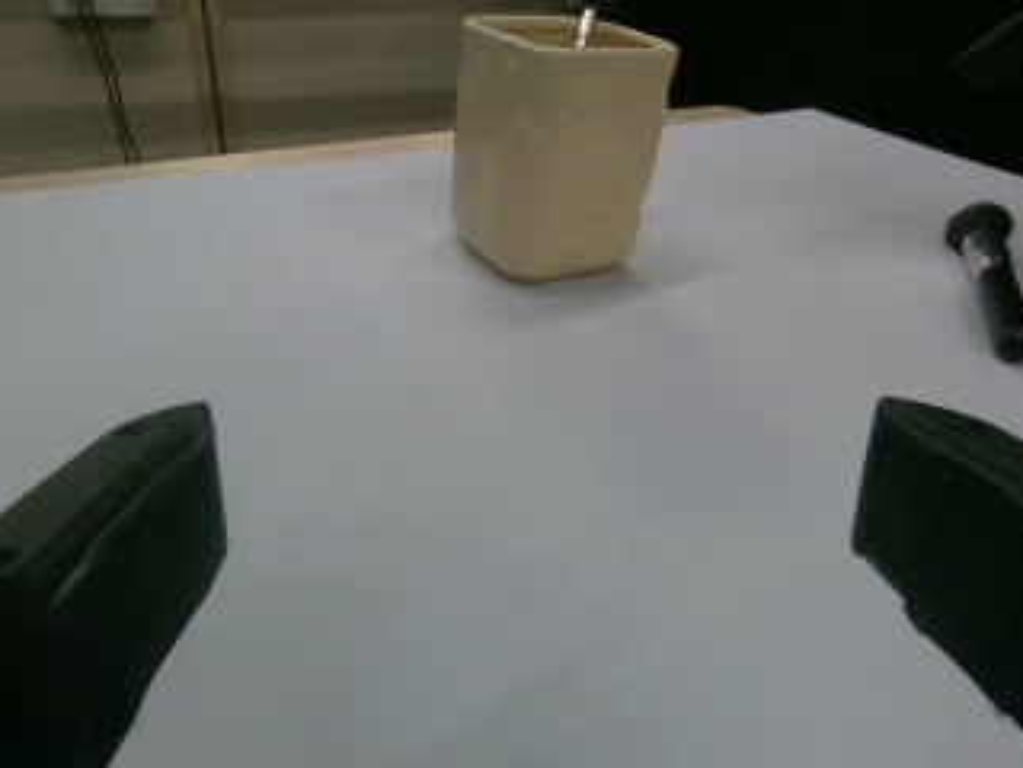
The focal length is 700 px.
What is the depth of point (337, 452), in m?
0.236
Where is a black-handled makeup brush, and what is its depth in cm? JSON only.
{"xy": [979, 228], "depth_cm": 40.8}
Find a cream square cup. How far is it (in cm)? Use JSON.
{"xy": [561, 104], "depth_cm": 28.9}
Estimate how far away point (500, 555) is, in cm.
20.5
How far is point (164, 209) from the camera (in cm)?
38.6
